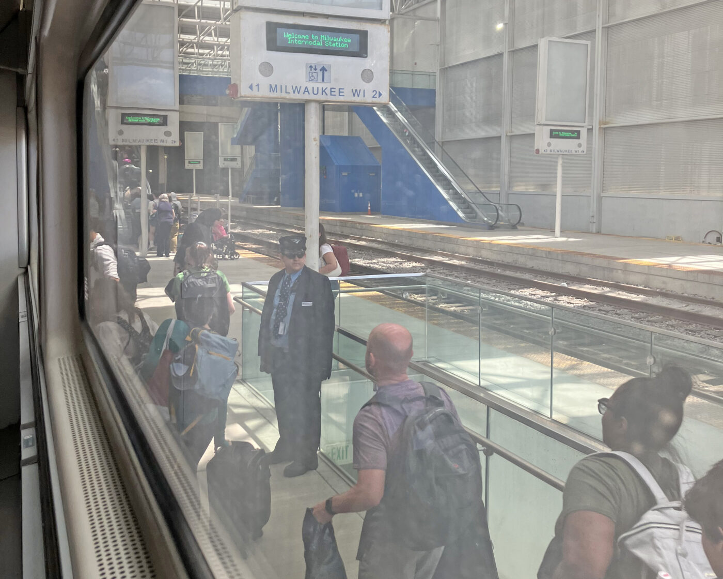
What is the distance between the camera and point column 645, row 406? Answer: 318 centimeters
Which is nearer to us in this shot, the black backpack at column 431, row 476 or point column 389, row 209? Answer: the black backpack at column 431, row 476
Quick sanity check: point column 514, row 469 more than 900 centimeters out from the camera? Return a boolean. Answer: false
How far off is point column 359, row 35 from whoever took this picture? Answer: 420 centimeters
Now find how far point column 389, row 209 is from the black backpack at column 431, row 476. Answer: 177 centimeters
